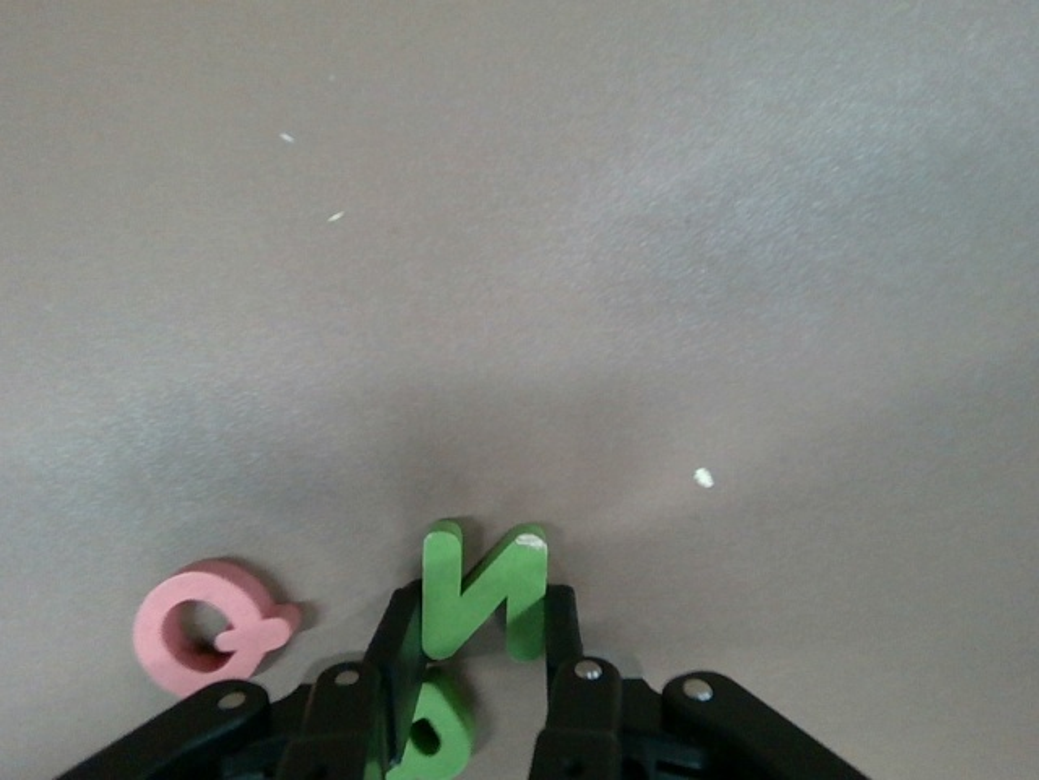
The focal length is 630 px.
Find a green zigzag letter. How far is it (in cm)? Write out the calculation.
Pixel: (510, 576)
Edges: (423, 589), (544, 591)
Span in pixels = √((544 - 423)² + (591 - 589)²) = 121 px
Actual span ≈ 2.8 cm
Depth = focal length · actual span / span in pixels = 630 · 2.8 / 121 = 14.6 cm
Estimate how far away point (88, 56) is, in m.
0.149
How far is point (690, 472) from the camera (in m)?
0.152
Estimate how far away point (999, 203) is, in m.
0.145
